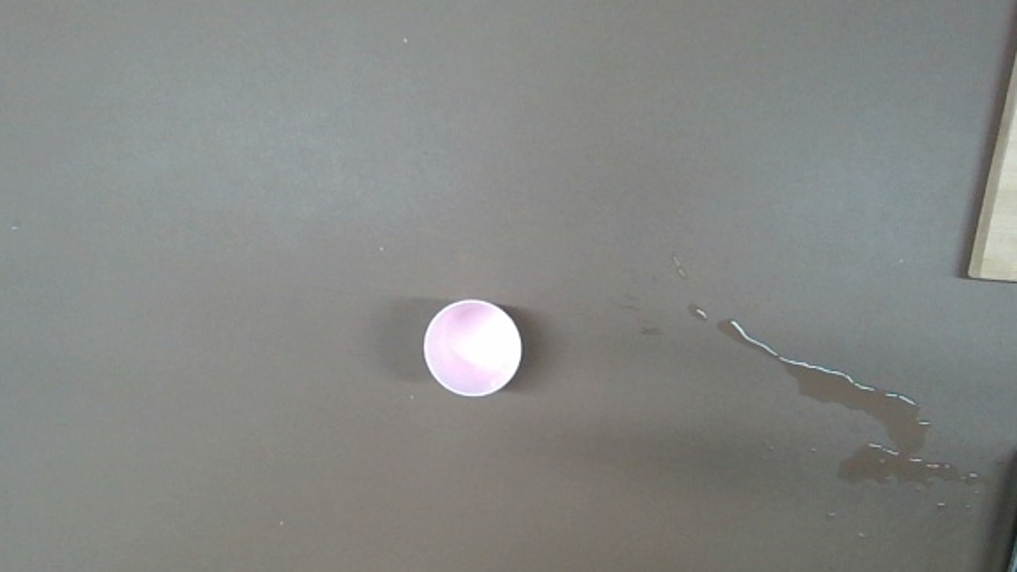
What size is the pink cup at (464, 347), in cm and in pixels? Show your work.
True size: about 8.5 cm
Endpoints: (424, 347), (521, 347)
Apparent size = 521 - 424 = 97 px
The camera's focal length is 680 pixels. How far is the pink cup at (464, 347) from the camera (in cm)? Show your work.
Distance from the camera = focal length * true size / apparent size = 680 * 8.5 / 97 = 59.6 cm
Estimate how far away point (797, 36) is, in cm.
55.5
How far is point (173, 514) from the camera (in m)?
0.683
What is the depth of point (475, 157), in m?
0.594
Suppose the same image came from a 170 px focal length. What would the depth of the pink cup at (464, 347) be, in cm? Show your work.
Distance from the camera = focal length * true size / apparent size = 170 * 8.5 / 97 = 14.9 cm
